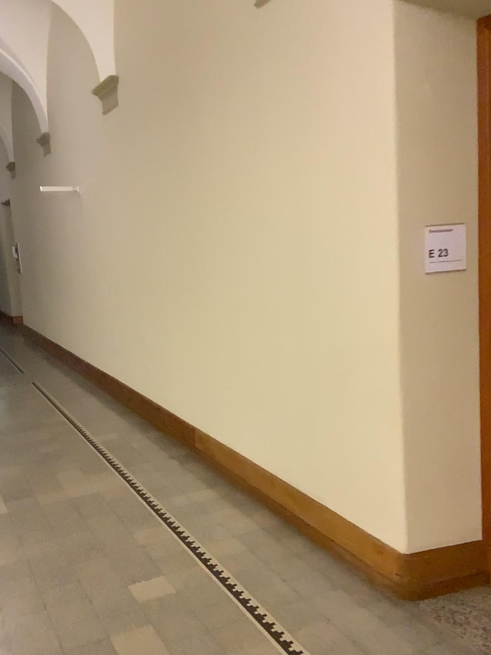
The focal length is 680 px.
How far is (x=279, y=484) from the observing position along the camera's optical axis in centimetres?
422

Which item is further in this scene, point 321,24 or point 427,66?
point 321,24

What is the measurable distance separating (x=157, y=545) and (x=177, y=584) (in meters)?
0.46

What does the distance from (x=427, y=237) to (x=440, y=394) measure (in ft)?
2.41

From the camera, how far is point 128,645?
2960 millimetres

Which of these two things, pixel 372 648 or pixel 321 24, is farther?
pixel 321 24

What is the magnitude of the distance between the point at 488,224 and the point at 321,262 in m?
0.88

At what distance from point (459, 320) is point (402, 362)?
361 mm

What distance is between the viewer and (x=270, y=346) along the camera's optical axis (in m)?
4.18

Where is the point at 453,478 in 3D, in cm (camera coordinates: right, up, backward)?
(100, -72, -324)

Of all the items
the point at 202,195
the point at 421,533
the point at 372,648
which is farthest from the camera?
the point at 202,195

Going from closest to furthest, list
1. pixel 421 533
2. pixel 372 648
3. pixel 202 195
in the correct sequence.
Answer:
pixel 372 648
pixel 421 533
pixel 202 195

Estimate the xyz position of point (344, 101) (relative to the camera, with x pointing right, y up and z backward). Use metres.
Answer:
(0.47, 1.06, -3.20)

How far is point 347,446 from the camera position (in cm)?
352

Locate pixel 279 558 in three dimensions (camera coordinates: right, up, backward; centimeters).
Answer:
(19, -125, -367)

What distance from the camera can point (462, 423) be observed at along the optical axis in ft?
10.6

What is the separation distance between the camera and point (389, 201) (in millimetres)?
3031

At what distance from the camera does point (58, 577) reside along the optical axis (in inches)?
141

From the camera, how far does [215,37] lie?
444 cm

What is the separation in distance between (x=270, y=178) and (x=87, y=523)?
237cm

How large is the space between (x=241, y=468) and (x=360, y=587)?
1.51 m

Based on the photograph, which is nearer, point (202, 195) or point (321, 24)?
point (321, 24)

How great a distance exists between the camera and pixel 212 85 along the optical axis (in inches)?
178
